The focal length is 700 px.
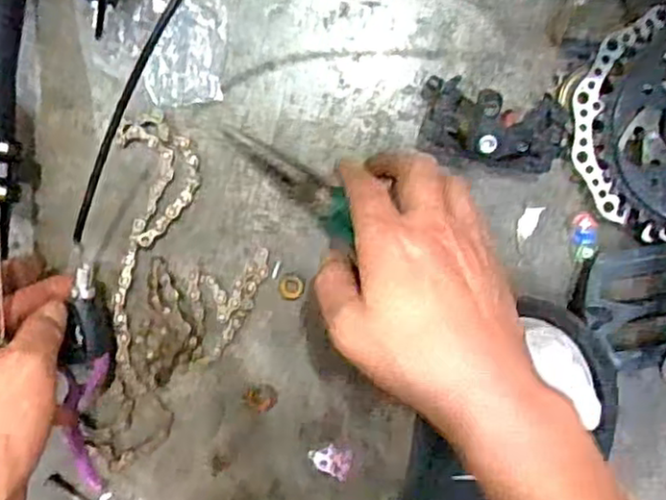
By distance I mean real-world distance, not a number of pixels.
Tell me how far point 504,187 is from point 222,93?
197 millimetres

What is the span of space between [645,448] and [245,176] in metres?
0.33

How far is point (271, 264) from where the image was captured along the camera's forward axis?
18.39 inches

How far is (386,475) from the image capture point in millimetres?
477

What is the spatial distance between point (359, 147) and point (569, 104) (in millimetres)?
138

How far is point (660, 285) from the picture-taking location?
46.9 centimetres

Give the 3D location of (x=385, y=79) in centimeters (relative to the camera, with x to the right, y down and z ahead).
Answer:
(3.5, -11.3, 46.6)

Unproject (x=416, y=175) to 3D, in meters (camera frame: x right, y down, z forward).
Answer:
(0.044, -0.040, 0.373)

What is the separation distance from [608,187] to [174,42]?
11.64 inches

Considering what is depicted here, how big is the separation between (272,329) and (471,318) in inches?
7.45

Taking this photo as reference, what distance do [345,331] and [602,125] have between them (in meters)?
0.24

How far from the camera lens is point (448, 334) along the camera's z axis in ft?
1.03

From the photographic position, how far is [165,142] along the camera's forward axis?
458 millimetres

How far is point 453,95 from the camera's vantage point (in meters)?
0.45

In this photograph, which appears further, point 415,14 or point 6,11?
point 415,14

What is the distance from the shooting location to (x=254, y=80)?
46.3cm

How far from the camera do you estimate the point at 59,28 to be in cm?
46.0

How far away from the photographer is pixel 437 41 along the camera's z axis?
467 mm

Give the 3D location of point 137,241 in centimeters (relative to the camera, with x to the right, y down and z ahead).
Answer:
(-12.6, -0.5, 45.4)

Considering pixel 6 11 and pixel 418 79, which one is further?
pixel 418 79
